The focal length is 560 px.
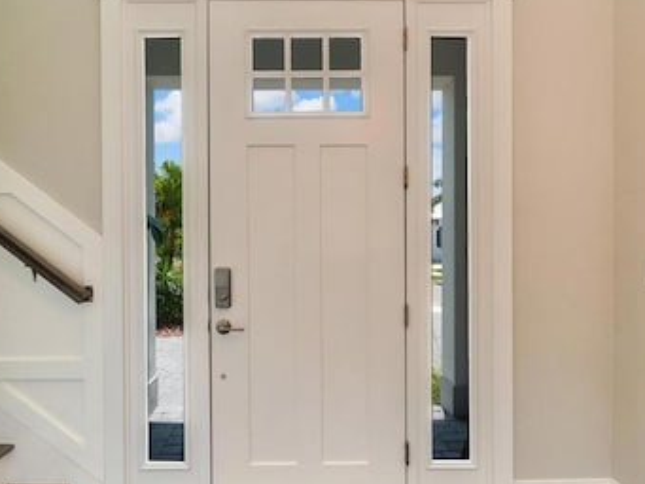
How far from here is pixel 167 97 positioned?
2.44 meters

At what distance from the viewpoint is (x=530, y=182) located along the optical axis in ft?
8.17

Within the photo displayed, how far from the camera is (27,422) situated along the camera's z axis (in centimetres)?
236

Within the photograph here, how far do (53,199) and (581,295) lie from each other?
92.7 inches

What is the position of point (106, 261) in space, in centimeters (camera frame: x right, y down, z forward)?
(-94, 9, 237)

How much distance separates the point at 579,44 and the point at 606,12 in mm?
184

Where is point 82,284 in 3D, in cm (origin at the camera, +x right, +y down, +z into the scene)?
(-104, 18, 237)

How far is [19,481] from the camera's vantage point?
2360 mm

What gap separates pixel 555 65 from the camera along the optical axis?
8.17ft

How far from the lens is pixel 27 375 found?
236cm

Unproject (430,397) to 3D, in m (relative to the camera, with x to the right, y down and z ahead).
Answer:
(0.47, 0.69, 2.46)

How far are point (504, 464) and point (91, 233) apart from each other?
2061mm

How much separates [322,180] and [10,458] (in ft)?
5.93

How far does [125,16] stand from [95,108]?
1.39 ft

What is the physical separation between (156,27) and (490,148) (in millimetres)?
1556

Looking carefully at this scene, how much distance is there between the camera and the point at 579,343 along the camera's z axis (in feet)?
8.20

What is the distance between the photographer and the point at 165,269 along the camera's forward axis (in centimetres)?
247

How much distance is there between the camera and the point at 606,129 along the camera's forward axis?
250cm
